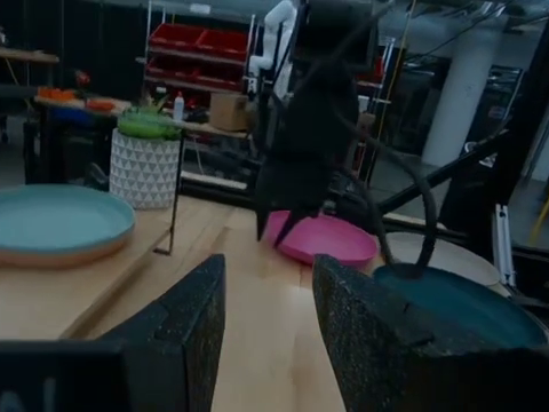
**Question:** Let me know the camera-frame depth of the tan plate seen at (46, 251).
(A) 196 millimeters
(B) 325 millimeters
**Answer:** (B)

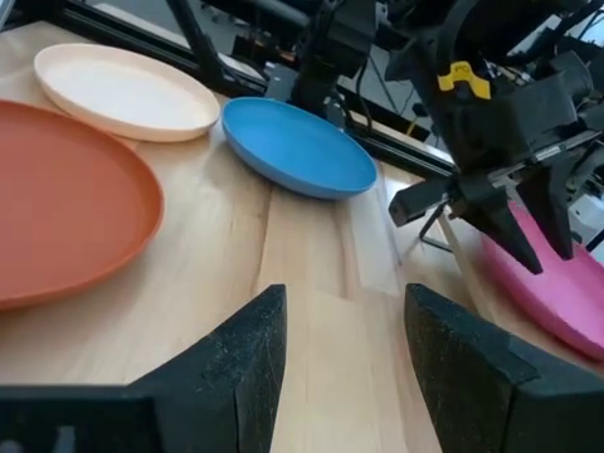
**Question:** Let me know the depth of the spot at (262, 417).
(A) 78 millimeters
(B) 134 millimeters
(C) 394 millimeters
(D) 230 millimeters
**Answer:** (A)

